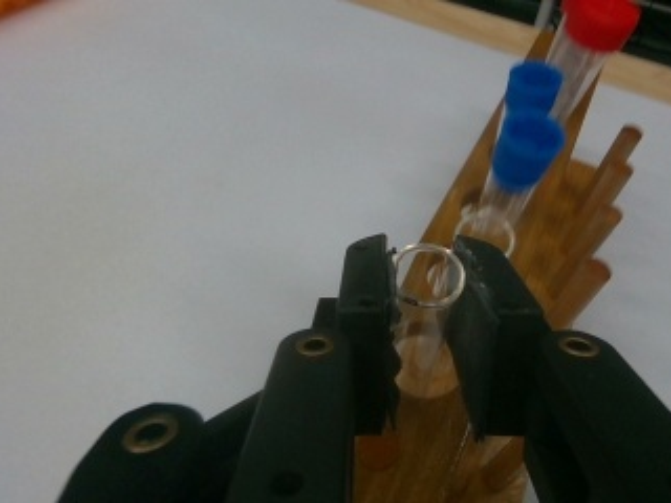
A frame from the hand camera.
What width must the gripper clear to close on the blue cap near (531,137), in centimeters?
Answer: 1.5 centimeters
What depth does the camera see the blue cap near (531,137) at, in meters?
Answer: 0.127 meters
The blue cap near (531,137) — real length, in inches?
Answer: 0.9 inches
